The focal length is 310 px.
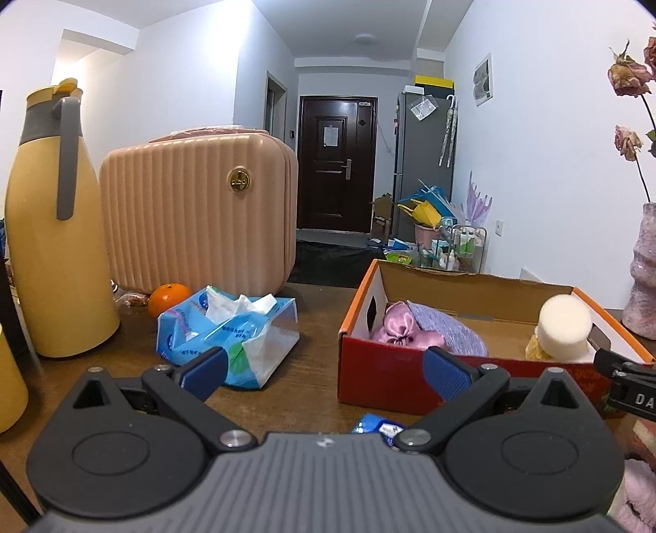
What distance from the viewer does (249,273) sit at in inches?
15.14

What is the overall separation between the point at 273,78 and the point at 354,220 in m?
2.449

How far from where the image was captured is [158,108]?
7.707 ft

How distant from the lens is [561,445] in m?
0.045

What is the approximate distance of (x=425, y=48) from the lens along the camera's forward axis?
9.043 feet

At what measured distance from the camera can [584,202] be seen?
80.1cm

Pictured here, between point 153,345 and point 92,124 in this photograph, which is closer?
point 153,345

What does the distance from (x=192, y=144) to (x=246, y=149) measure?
0.076 m

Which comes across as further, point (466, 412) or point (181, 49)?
point (181, 49)

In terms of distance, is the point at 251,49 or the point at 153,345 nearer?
the point at 153,345

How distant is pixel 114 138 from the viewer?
2.477 m

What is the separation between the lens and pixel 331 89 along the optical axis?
13.335ft

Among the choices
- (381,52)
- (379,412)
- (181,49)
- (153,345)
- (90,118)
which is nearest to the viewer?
(379,412)

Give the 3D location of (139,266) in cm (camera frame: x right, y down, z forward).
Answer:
(-28.1, -1.1, 39.9)

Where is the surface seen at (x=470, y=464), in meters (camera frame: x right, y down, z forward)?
(0.028, 0.038, 0.047)

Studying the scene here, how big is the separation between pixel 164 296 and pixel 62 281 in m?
0.131

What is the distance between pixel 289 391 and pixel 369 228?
4568mm

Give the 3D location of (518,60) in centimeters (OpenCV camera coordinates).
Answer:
(105.9, -118.3, 113.2)

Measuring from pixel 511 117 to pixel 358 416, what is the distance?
1840mm

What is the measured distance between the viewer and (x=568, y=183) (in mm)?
892

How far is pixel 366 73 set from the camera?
152.76 inches

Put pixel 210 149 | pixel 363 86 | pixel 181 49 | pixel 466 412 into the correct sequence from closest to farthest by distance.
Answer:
1. pixel 466 412
2. pixel 210 149
3. pixel 181 49
4. pixel 363 86

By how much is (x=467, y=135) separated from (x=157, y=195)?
2.549 metres
